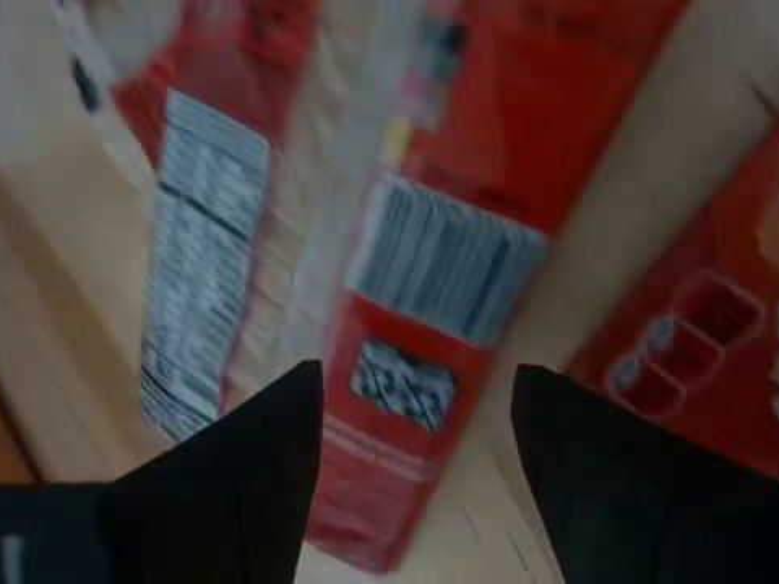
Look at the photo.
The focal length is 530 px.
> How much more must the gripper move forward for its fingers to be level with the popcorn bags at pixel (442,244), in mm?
The fingertips would draw even with the popcorn bags at pixel (442,244) after a forward move of 11 mm.
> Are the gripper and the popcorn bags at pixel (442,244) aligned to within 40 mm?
Yep
